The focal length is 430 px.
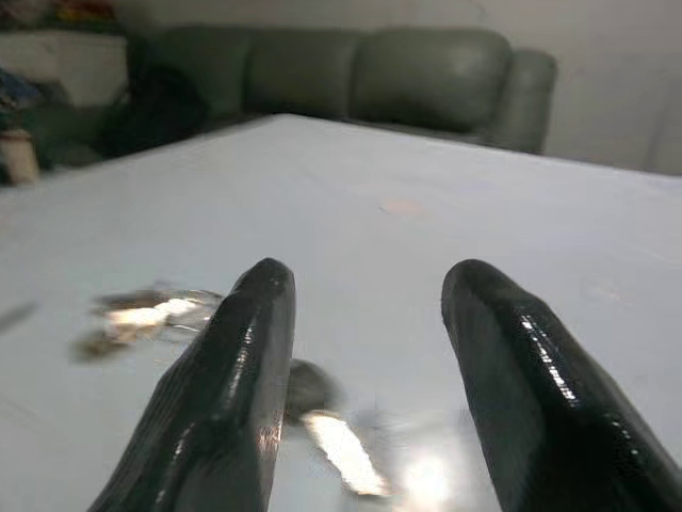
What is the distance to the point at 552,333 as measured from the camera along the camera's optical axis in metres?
0.07

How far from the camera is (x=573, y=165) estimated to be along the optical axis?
2.933ft

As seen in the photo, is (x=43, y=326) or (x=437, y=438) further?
(x=43, y=326)

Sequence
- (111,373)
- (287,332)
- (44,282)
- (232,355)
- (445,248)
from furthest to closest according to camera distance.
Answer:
1. (445,248)
2. (44,282)
3. (111,373)
4. (287,332)
5. (232,355)

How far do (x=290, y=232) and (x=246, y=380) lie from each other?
345mm

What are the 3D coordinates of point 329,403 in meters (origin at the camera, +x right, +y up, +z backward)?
(-0.005, -0.075, -0.214)

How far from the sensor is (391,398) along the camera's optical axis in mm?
219

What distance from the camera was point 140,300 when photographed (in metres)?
0.29

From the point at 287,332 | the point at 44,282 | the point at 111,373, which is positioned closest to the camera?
the point at 287,332

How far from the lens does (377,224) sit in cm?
42.8

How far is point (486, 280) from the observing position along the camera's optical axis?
8.7 cm

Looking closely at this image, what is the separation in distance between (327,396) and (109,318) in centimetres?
15.0

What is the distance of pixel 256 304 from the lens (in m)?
0.07

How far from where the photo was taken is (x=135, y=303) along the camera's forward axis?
28.2cm

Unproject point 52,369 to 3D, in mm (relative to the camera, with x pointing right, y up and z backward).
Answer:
(-153, -63, -230)

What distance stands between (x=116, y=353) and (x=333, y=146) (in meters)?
0.68

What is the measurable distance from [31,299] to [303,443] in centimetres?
21.6

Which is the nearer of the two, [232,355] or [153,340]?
[232,355]

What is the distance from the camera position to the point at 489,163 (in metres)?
0.85

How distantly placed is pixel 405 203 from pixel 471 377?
1.347 feet

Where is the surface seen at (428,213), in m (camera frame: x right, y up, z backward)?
(0.094, 0.039, -0.459)

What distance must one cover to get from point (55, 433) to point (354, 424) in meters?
0.14
